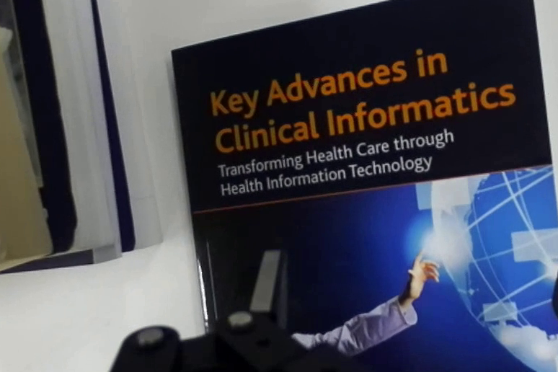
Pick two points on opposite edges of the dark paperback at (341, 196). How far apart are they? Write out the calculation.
True size ≈ 15.1 cm
Edge pixels: (192, 214), (553, 172)
Size in pixels = √((553 − 192)² + (214 − 172)²) = 363 px
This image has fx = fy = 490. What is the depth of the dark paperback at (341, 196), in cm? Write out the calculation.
Depth = focal length × true size ÷ size in pixels = 490 × 15.1 ÷ 363 = 20.4 cm
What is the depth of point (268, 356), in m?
0.100
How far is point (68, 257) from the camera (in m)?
0.209
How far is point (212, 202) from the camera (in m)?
0.221
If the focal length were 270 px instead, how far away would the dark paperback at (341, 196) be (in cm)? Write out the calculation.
Depth = focal length × true size ÷ size in pixels = 270 × 15.1 ÷ 363 = 11.2 cm
